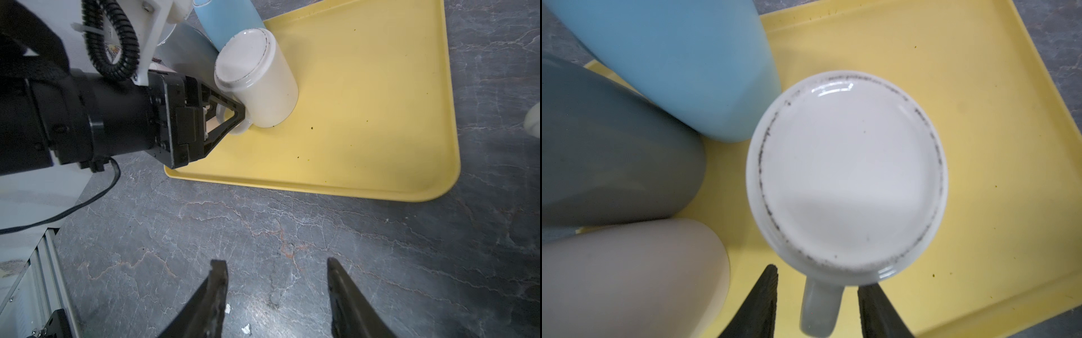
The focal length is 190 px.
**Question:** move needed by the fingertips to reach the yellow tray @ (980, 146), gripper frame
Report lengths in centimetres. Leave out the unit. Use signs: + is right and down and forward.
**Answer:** 13.9, -3.1, 8.6

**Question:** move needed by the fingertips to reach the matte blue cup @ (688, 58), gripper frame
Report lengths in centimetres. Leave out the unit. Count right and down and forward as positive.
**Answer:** -5.6, -9.1, 3.3

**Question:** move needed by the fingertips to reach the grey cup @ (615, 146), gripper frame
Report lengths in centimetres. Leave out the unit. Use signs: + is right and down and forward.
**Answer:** -9.4, -5.6, 2.2

